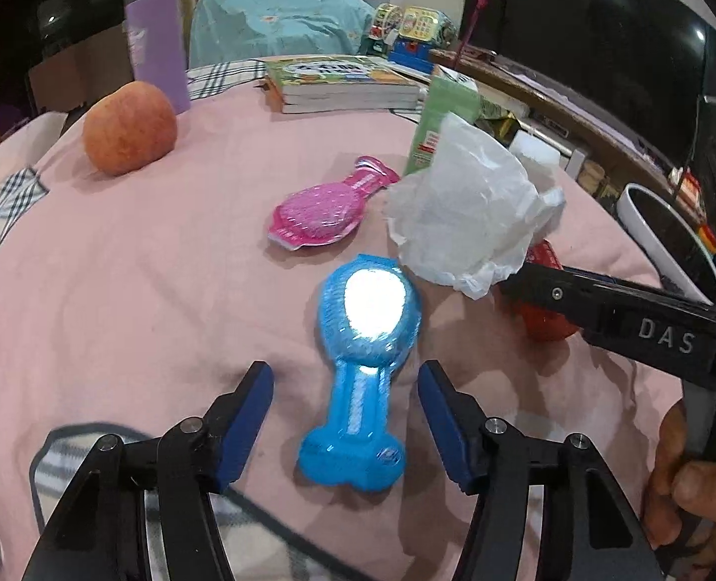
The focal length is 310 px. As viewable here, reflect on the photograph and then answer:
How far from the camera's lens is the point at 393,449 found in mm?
94

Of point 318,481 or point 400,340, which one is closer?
point 318,481

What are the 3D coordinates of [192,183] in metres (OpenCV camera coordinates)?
(-0.118, -0.077, 0.189)

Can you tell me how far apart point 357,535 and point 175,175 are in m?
0.250

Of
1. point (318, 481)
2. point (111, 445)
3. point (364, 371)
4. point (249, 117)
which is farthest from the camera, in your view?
point (249, 117)

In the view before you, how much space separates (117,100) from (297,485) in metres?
0.301

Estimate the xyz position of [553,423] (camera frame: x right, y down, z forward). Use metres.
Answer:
(0.092, 0.062, 0.113)

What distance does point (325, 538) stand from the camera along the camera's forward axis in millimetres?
81

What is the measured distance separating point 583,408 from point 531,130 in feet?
3.693

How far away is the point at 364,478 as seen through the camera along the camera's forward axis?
0.088 metres

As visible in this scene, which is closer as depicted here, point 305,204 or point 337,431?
point 337,431

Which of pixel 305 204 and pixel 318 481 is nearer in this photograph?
pixel 318 481

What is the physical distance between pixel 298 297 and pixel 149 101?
0.739 ft

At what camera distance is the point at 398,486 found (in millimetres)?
96

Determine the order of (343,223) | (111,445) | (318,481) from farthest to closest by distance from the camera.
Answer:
(343,223)
(318,481)
(111,445)

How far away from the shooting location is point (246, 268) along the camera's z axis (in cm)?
14.8

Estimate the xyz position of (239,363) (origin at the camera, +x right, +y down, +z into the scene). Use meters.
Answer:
(-0.049, 0.030, 0.118)

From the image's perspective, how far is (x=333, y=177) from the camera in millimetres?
204

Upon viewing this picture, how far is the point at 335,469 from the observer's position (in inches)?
3.52

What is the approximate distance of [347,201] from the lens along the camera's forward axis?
0.171 metres

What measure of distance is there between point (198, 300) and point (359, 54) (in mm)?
1731

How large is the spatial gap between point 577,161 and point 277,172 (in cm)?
110.9

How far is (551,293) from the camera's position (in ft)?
0.348
